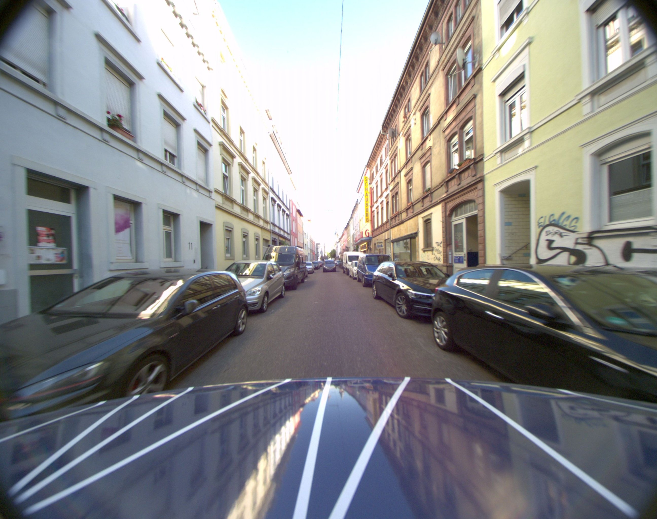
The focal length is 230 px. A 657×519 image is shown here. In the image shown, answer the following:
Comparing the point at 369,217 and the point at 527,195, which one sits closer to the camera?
the point at 527,195

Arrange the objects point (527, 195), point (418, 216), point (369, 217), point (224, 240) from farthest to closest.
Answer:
point (369, 217), point (418, 216), point (224, 240), point (527, 195)

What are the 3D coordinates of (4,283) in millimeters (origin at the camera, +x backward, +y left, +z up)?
(-4182, 5897, -394)

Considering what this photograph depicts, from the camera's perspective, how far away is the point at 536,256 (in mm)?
6688

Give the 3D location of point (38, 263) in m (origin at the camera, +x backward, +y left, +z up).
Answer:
(-4.92, 6.21, -0.03)

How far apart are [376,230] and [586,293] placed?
89.8 feet

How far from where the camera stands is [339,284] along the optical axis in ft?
50.4

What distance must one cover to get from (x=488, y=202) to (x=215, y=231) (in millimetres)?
12353

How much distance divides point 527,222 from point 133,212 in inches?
510

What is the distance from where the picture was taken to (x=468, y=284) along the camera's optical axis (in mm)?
3597

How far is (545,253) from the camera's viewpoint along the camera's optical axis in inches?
251

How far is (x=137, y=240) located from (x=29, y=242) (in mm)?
2418

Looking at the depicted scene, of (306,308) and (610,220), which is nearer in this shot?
(610,220)

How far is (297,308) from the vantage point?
8.03m

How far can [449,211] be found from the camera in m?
11.4

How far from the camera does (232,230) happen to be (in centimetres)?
1402

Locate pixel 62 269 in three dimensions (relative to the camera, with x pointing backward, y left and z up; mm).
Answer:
(-5344, 6190, -173)

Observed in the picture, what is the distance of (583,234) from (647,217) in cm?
95

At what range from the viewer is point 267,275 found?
8063 mm

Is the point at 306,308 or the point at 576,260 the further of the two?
the point at 306,308

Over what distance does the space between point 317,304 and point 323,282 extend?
8426mm

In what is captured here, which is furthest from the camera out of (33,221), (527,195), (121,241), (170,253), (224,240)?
(224,240)

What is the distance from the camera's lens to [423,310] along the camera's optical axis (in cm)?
520
